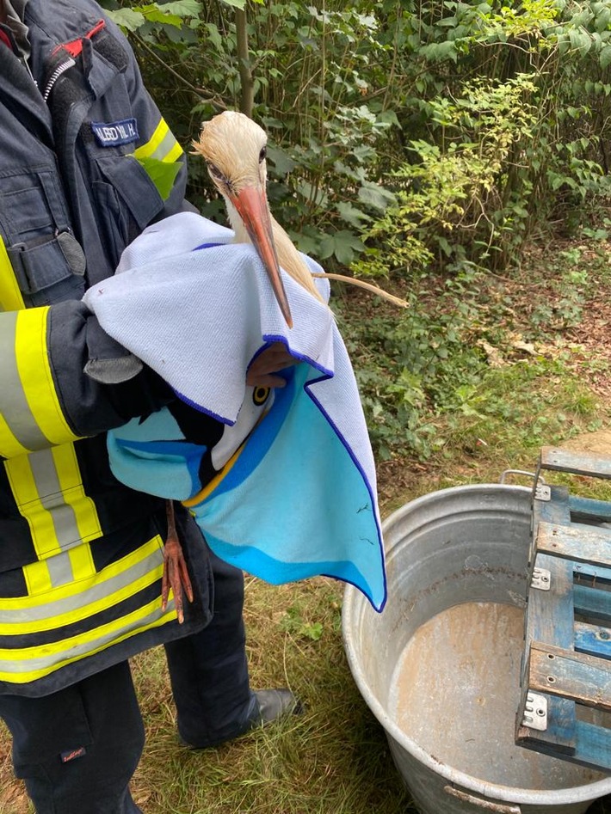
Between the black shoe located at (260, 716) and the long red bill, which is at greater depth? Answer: The black shoe
